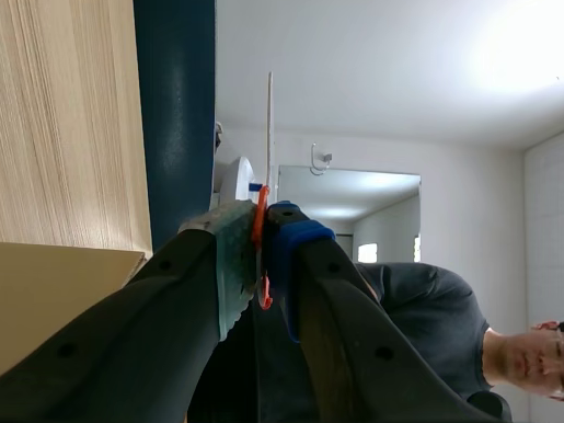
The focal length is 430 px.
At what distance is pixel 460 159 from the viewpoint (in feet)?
9.361

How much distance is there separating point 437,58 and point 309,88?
0.686 meters

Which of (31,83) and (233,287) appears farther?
(31,83)

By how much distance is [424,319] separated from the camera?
3.290ft

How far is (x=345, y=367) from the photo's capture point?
0.217 feet

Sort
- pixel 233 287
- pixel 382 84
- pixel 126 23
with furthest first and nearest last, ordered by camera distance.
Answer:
pixel 382 84 > pixel 126 23 > pixel 233 287

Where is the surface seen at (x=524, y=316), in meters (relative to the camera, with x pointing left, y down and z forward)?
(-1.584, 0.686, 2.716)

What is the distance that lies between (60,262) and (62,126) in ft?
0.557

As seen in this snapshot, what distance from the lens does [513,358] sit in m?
0.954

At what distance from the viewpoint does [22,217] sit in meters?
0.294

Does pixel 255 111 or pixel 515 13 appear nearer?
pixel 515 13

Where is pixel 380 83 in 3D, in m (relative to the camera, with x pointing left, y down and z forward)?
(-0.505, -0.652, 2.160)

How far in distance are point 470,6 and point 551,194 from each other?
1.550m

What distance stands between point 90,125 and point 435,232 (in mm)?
2713

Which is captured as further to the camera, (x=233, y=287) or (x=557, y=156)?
(x=557, y=156)

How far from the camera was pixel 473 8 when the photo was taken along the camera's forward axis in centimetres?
151.7

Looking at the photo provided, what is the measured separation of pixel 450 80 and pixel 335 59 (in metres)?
0.584

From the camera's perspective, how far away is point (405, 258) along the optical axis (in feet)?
9.723

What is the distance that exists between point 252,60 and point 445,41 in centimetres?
88.5

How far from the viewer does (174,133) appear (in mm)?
588

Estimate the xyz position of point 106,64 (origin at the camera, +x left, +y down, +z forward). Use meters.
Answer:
(0.167, -0.141, 0.414)

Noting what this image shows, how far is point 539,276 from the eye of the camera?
8.516ft

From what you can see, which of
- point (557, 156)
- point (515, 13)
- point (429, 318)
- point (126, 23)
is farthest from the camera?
point (557, 156)
